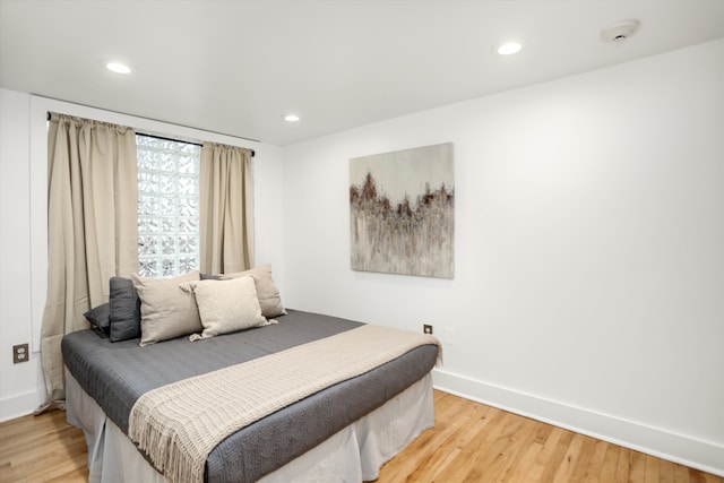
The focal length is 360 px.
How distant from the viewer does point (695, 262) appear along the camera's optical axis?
2098 mm

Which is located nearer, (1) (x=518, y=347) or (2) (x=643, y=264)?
(2) (x=643, y=264)

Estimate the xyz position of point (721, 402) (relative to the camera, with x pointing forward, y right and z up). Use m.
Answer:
(2.04, 2.02, -0.90)

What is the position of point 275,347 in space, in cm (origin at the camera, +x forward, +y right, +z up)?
(236, -56, -69)

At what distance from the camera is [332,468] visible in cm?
177

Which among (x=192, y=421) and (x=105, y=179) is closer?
(x=192, y=421)

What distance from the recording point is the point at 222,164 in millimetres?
3834

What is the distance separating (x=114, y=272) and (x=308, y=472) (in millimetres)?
2436

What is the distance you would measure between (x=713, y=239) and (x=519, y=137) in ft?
4.20

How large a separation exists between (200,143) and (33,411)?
103 inches

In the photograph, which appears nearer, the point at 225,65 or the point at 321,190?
the point at 225,65

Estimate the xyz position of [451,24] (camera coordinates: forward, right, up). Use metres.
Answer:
(1.85, 0.46, 1.10)

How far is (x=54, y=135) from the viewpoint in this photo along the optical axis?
2.79m

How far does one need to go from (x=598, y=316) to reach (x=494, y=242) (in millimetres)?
837

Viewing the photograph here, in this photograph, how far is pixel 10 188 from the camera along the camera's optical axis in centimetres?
263

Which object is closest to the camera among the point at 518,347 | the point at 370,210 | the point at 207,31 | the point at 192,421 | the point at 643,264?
the point at 192,421

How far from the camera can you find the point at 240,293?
283 centimetres

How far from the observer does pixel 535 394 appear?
8.70 feet

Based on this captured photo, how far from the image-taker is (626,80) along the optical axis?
228cm

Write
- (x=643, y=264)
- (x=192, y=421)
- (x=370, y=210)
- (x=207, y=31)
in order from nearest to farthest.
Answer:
(x=192, y=421) < (x=207, y=31) < (x=643, y=264) < (x=370, y=210)

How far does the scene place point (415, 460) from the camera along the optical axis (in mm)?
2135

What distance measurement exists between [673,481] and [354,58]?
2.96 meters

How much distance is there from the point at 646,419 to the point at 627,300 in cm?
73
